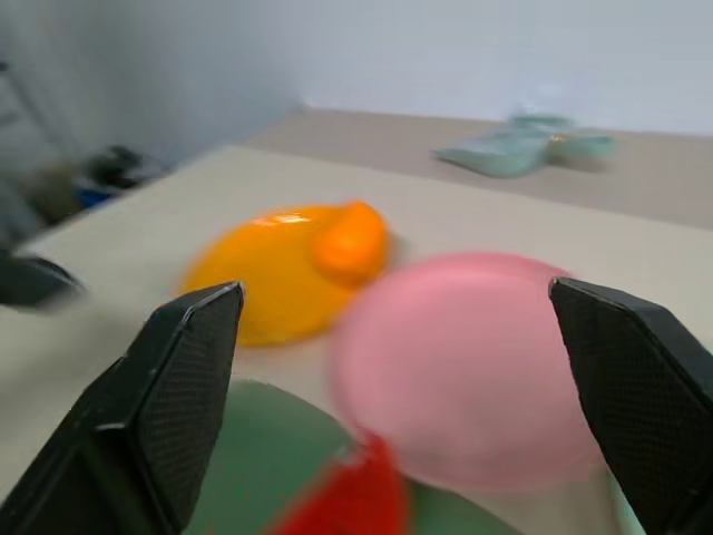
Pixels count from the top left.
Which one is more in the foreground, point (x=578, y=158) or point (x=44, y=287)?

point (x=44, y=287)

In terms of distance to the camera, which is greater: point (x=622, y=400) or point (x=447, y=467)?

point (x=447, y=467)

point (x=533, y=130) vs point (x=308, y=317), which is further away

point (x=533, y=130)

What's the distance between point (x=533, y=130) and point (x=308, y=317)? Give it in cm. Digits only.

38.0

